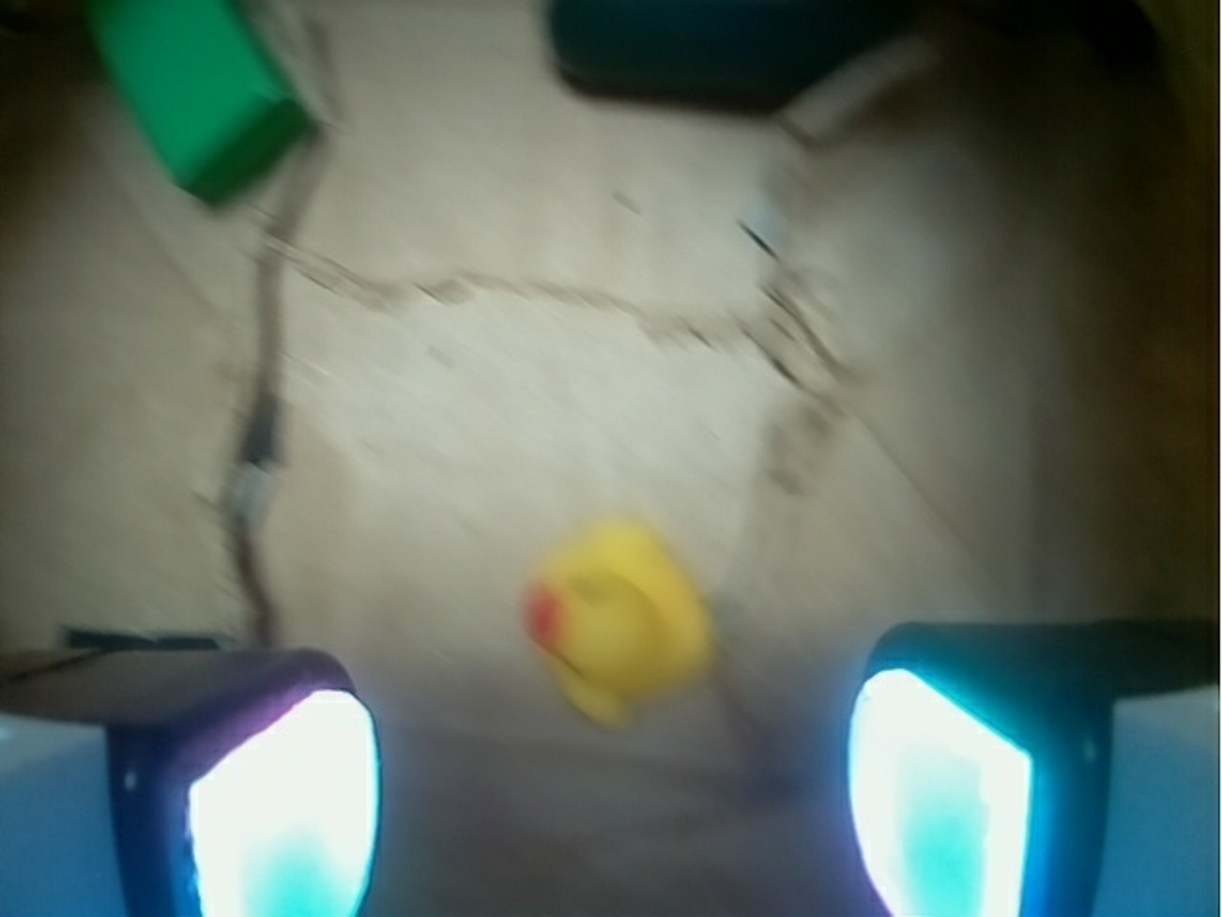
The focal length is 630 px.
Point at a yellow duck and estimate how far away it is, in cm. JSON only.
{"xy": [617, 619], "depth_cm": 10.6}
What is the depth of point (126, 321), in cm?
13.2
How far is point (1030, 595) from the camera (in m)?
0.118
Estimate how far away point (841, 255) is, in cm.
12.4
